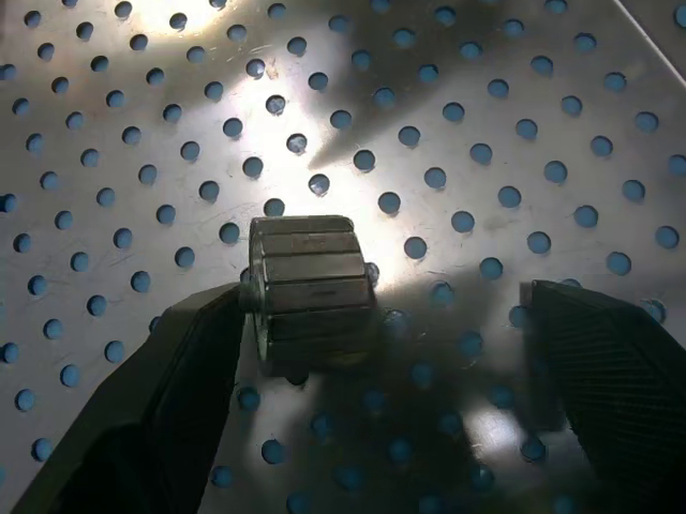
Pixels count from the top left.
How much distance separates the camera from point <308, 61>? I need it in centimeters. A rough figure will do. Write numbers in words.
thirteen centimetres
How much distance separates the camera from point <110, 330>? I need it in centimeters. A rough figure will do. Write numbers in words.
twelve centimetres
How much distance separates the camera from point <652, 50>? I need it in centimeters. A rough figure will do. Write numbers in words.
twelve centimetres
